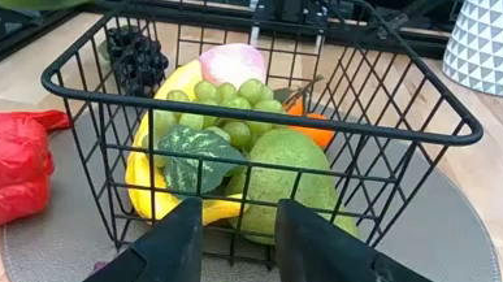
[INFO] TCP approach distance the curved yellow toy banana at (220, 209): 133 millimeters
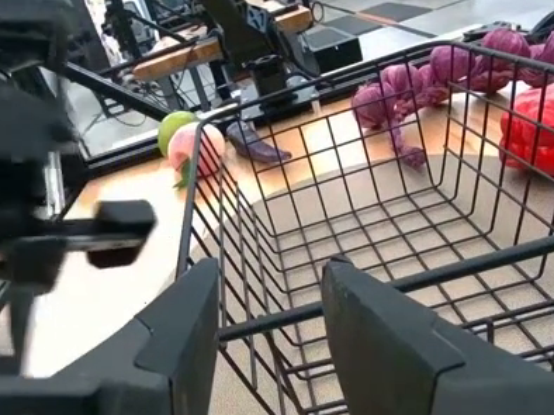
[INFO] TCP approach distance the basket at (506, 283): 159 millimeters
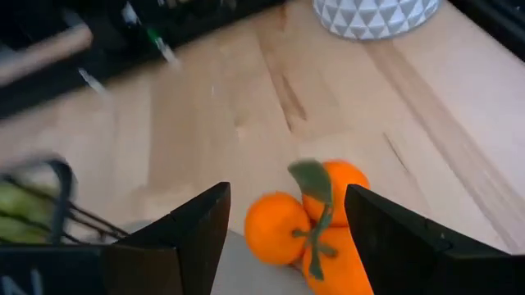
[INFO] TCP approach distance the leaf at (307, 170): 60 millimeters
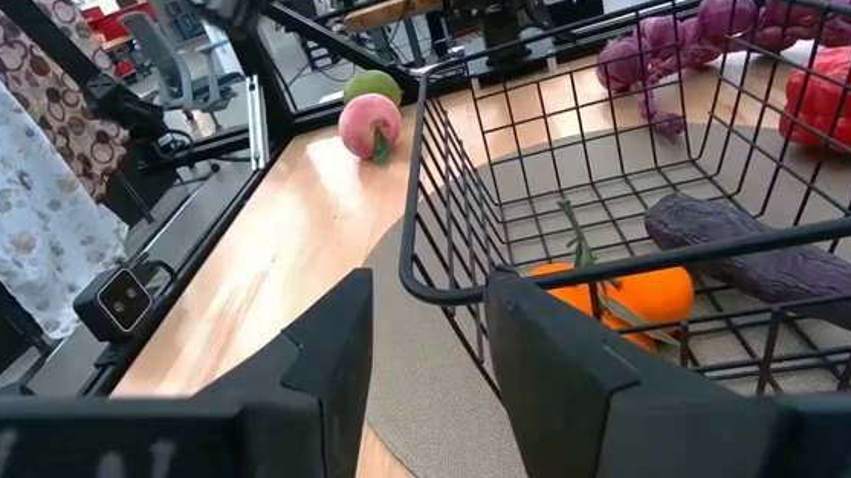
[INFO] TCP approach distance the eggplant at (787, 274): 103 millimeters
